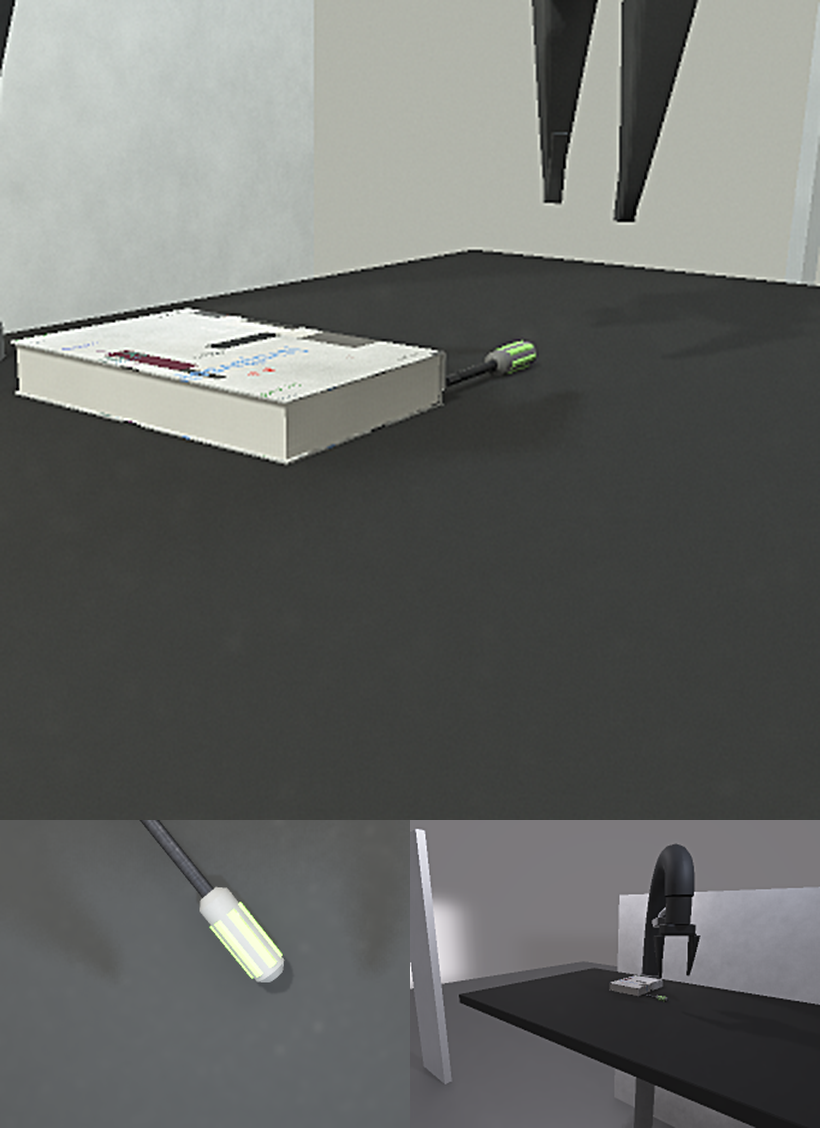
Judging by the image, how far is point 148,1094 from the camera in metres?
0.24

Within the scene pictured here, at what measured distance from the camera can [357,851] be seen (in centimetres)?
21.7

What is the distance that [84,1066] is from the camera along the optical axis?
235 millimetres

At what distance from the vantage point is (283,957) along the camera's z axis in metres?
0.23

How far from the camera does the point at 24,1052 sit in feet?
0.77

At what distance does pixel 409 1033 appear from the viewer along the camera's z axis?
229 millimetres

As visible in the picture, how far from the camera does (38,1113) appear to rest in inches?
9.43

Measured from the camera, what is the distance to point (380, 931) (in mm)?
222

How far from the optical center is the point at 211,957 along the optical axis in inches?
8.89
